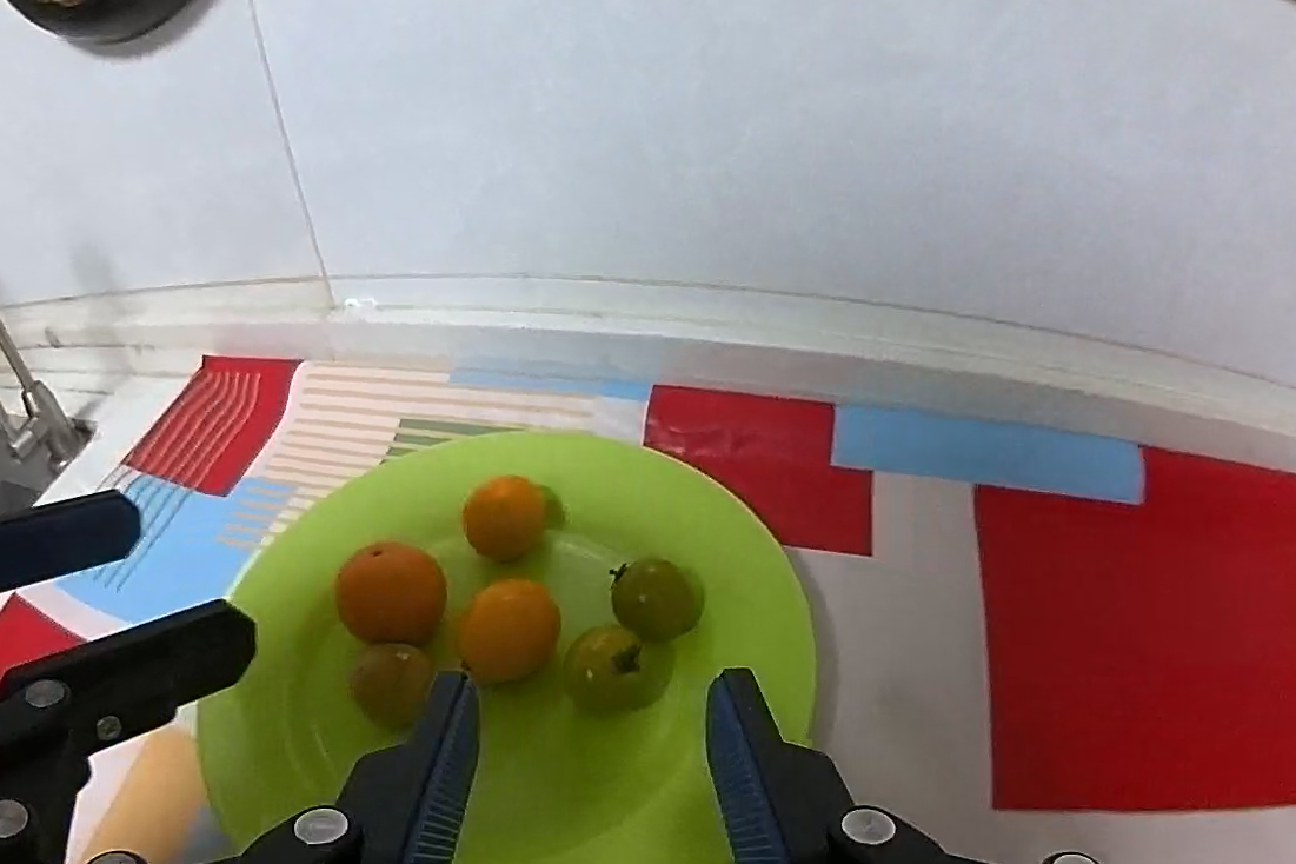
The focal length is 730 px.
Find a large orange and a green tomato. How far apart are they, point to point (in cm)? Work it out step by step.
Large orange: at (506, 516), depth: about 27.5 cm
Green tomato: at (656, 600), depth: about 24.1 cm
Difference in the image plane: about 6.0 cm
Depth difference = 27.5 - 24.1 = 3.4 cm
Distance = sqrt(difference in the image plane^2 + depth difference^2) = sqrt(6.0^2 + 3.4^2) = 6.9 cm
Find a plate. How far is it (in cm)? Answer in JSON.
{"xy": [591, 824], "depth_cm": 20.3}
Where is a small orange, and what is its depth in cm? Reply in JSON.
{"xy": [389, 590], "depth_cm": 24.2}
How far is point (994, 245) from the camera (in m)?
0.261
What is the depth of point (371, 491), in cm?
30.2
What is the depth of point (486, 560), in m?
0.285
